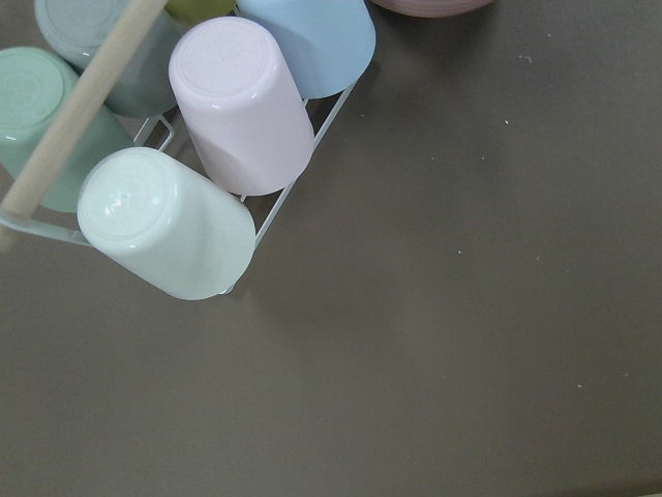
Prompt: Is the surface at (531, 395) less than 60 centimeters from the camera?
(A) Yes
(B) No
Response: (A)

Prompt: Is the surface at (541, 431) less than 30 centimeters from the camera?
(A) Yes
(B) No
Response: (B)

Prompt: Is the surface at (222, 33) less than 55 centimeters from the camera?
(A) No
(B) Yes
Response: (B)

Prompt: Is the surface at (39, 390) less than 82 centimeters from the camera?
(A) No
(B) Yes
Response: (B)

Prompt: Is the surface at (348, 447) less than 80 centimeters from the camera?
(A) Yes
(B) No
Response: (A)

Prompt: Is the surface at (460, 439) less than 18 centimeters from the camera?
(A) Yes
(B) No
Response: (B)

